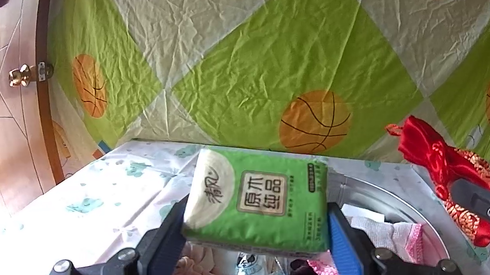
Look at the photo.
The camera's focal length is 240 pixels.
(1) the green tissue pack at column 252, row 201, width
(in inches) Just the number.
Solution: 2.5
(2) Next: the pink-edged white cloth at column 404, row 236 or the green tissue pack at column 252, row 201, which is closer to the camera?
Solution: green tissue pack
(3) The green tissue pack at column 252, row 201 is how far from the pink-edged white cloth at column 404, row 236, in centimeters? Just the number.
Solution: 18.1
